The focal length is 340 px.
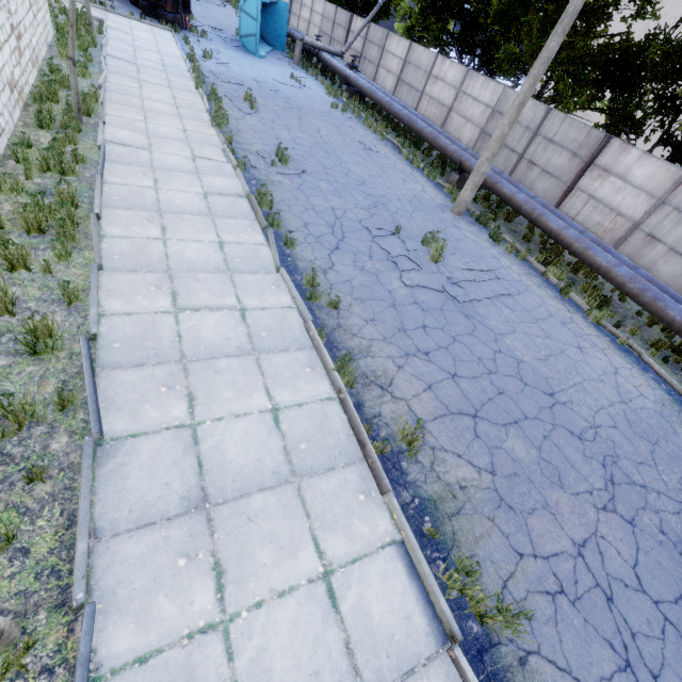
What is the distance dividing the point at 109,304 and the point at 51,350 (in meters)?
1.06

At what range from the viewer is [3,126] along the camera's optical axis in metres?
6.84

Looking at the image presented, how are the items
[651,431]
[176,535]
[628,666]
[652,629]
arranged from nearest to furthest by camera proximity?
[176,535] < [628,666] < [652,629] < [651,431]

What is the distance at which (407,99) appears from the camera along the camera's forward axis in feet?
69.8

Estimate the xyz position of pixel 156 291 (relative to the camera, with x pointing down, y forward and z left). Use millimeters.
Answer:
(-791, 5445, 2952)

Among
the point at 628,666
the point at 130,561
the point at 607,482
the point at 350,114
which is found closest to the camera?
the point at 130,561

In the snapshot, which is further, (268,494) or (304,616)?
(268,494)

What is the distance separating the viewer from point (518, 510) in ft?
15.5

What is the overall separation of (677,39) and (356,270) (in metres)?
18.1

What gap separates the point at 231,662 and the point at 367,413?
302cm

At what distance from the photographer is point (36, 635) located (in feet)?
8.34

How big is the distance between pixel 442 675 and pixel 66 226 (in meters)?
7.92

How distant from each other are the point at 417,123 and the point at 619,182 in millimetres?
9120

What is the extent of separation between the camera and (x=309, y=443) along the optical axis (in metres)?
4.45

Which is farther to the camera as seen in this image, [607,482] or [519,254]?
[519,254]

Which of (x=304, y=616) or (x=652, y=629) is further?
(x=652, y=629)

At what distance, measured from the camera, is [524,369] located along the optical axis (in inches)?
281

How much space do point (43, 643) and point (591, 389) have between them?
9159 millimetres

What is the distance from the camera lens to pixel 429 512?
14.1ft

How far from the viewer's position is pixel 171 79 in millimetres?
13250

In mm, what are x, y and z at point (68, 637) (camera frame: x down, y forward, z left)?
(2325, 2672, 2133)

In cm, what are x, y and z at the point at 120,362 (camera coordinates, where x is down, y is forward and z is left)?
(28, 441, 285)

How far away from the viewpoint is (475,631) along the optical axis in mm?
3561
